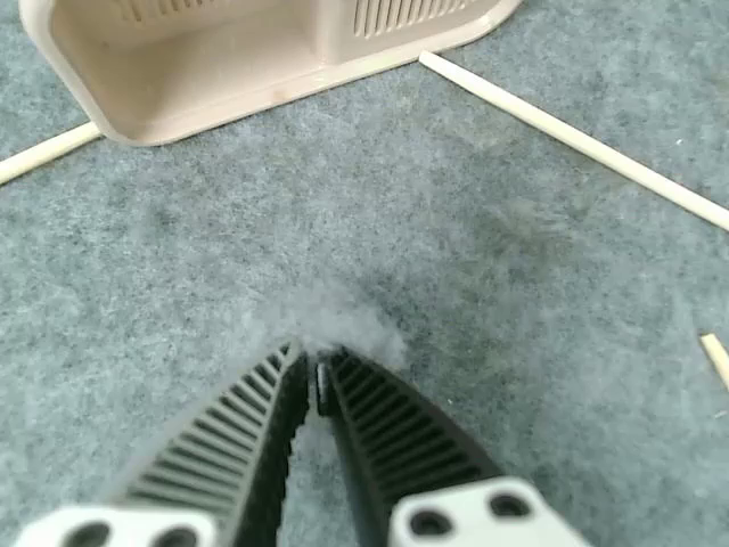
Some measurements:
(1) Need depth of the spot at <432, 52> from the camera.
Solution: approximately 6.8 inches
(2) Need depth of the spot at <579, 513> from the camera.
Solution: approximately 6.1 inches
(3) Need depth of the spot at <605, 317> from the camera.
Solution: approximately 6.5 inches
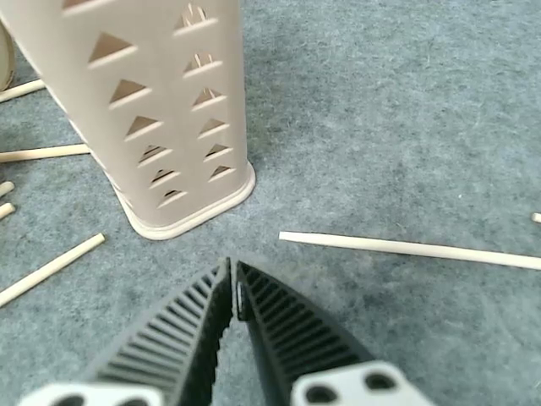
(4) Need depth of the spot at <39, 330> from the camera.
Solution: approximately 6.6 inches
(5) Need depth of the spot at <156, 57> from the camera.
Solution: approximately 4.3 inches
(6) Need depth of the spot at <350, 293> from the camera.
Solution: approximately 6.8 inches
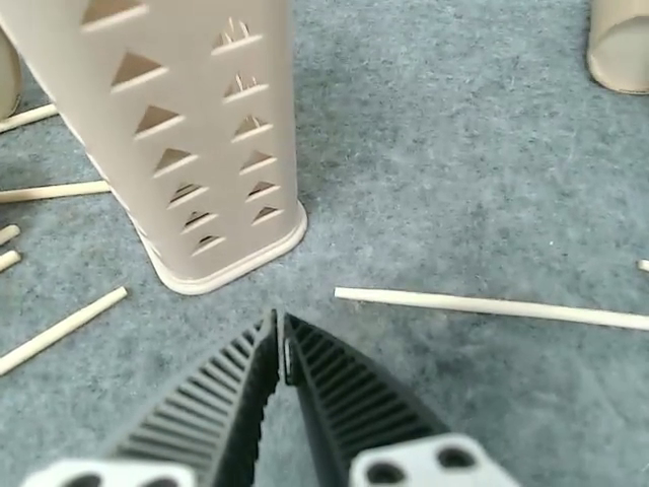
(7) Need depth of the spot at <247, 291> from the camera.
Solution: approximately 7.4 inches
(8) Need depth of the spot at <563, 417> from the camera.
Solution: approximately 6.5 inches
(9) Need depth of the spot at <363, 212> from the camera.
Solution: approximately 8.0 inches
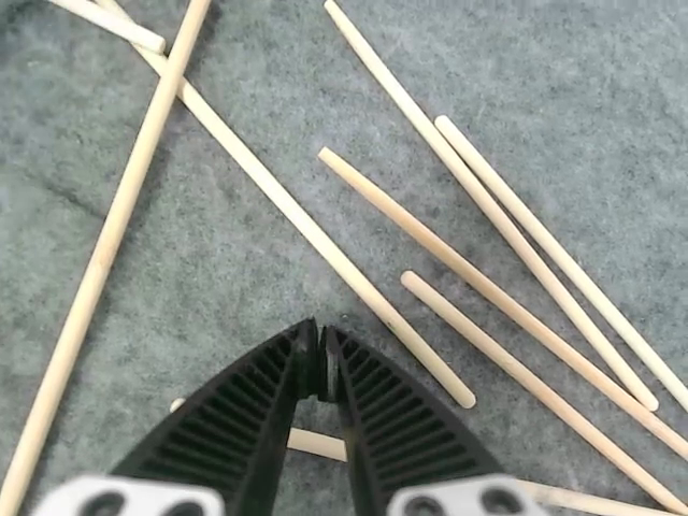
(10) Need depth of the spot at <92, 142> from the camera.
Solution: approximately 6.0 inches
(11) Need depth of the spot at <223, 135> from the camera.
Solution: approximately 6.3 inches
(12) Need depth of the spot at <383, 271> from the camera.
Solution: approximately 6.5 inches
